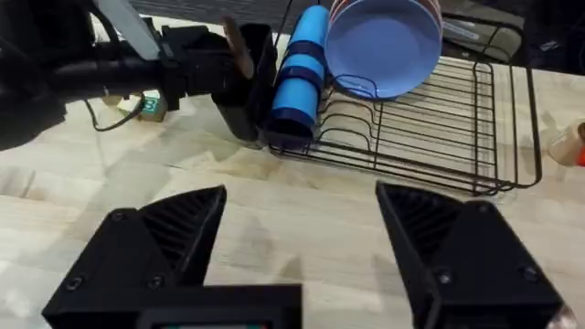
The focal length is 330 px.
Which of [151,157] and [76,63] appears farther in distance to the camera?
[151,157]

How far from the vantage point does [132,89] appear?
365mm

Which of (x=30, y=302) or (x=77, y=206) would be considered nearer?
(x=30, y=302)

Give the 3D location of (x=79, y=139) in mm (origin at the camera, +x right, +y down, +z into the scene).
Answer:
(-364, -34, 559)

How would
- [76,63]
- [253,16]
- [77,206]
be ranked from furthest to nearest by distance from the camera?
[253,16]
[77,206]
[76,63]

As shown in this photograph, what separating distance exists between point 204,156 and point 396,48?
13.91 inches

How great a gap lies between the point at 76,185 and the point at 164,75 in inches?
11.47

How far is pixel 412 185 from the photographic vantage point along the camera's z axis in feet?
1.749

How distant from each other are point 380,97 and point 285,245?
0.297 metres

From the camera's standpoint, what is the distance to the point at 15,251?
480 mm

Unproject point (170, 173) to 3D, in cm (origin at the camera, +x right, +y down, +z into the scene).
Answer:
(-20.2, 2.2, 53.6)

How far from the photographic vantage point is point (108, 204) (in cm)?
51.2

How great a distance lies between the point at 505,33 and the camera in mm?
1704

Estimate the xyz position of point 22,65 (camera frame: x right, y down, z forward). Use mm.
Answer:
(-236, -81, 288)

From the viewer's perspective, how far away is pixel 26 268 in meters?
0.471

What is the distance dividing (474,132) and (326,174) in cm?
27.1

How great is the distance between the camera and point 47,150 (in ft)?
1.801

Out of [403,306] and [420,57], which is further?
[420,57]

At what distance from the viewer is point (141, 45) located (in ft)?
1.113

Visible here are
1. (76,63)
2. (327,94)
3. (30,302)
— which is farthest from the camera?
(327,94)

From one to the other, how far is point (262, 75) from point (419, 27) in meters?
0.241

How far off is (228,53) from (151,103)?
0.225 m

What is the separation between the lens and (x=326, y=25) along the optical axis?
0.577m
